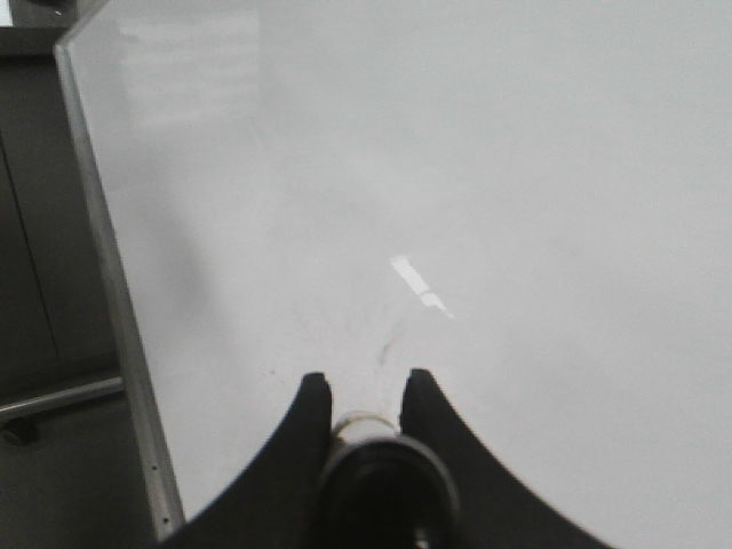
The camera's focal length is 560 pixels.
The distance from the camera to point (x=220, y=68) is 18.4 in.
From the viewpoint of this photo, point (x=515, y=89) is 11.9 in away.
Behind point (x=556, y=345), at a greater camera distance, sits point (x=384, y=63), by 4.8 in.
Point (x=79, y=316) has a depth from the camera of 44.7 in.
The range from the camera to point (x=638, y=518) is 8.0 in.
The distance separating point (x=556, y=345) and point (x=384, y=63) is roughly 8.5 in.
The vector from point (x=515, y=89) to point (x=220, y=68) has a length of 10.6 in.
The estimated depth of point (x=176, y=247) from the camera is 16.0 in.
